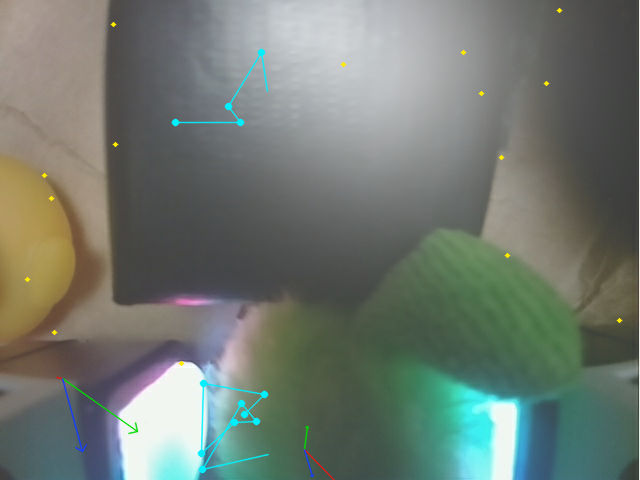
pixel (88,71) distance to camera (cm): 5.9
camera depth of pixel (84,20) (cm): 5.7
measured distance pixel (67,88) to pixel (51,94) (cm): 0.4
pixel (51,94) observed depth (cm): 6.0
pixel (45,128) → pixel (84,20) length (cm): 2.2
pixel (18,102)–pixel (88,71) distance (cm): 1.7
